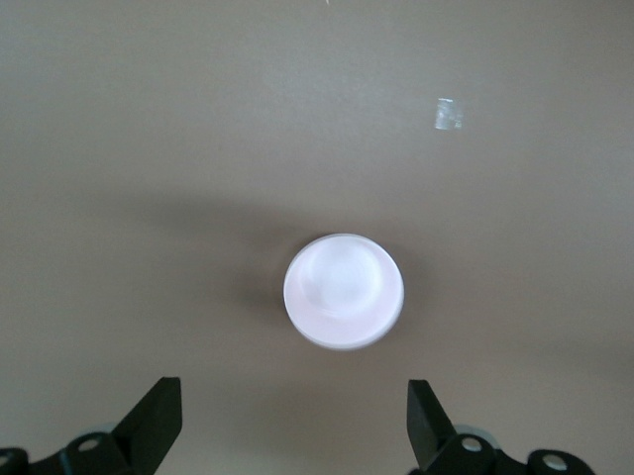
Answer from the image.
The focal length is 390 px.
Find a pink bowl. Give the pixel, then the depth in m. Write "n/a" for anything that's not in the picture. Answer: (343, 291), 0.427m
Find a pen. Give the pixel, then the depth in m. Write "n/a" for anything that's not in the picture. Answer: n/a
